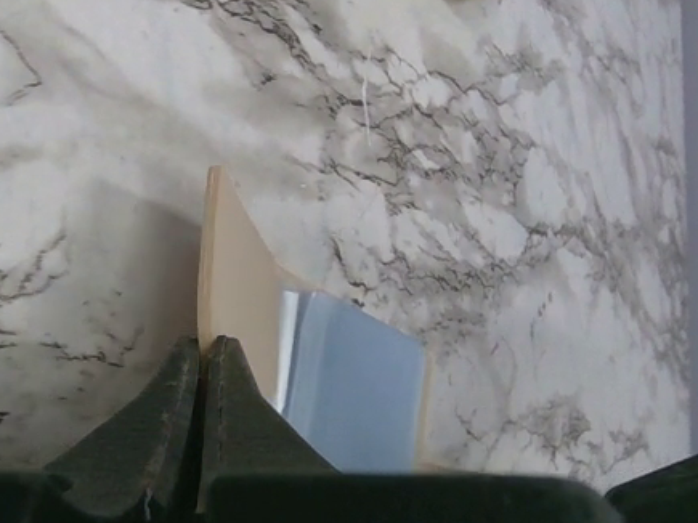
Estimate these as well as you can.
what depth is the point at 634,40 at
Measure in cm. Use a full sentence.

Measured from the camera, the point at 634,40 is 63.0 cm away.

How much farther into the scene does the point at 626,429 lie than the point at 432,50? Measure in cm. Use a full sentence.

The additional distance from the camera to the point at 626,429, beyond the point at 432,50, is 20.8 cm.

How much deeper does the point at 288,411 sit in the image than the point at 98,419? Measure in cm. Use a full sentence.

Measured from the camera, the point at 288,411 sits behind the point at 98,419 by 4.9 cm.

